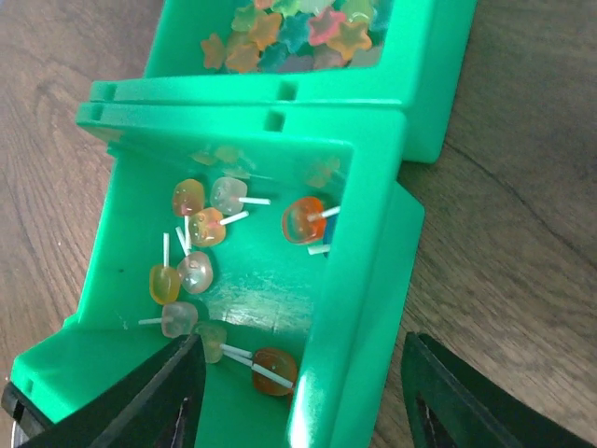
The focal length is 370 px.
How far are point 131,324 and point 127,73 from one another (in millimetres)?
201

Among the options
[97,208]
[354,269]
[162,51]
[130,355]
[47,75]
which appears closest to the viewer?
[354,269]

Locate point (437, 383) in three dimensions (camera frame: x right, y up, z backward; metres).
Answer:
(0.028, -0.032, -0.072)

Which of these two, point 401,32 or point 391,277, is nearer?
point 401,32

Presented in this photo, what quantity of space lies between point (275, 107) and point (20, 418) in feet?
0.501

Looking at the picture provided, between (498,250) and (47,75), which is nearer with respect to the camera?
(498,250)

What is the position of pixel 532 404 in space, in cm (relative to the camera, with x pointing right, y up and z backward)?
(8.1, -6.2, -12.4)

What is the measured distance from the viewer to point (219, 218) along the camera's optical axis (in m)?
0.200

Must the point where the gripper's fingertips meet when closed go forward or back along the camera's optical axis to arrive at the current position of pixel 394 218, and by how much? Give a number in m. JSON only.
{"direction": "forward", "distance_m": 0.023}

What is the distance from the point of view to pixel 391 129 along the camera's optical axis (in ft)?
0.268

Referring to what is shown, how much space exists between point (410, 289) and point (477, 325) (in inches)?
1.09

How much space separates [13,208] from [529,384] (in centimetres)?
43.7

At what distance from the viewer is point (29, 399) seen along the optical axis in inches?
5.56

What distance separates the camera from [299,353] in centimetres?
16.8

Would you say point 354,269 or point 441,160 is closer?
point 354,269

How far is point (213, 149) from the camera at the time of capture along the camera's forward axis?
0.135m

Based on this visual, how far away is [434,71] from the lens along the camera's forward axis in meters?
0.120

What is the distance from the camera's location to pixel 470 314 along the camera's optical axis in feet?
0.454

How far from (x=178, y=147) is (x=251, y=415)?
0.375 ft

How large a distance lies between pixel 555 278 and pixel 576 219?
2.2 centimetres

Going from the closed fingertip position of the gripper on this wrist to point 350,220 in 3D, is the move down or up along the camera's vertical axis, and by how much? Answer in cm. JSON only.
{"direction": "up", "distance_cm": 3.5}

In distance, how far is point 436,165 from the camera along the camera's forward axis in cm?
15.4

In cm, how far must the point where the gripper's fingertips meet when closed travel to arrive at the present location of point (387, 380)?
7.2

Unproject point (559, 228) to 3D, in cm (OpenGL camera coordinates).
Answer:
(9.3, -0.2, -12.8)

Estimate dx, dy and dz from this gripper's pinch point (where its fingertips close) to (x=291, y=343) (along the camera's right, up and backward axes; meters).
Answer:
(-0.004, -0.022, -0.076)

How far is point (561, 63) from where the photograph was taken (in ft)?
0.447

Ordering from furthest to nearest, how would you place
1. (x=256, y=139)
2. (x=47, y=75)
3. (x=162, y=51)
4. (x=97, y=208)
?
(x=47, y=75), (x=97, y=208), (x=162, y=51), (x=256, y=139)
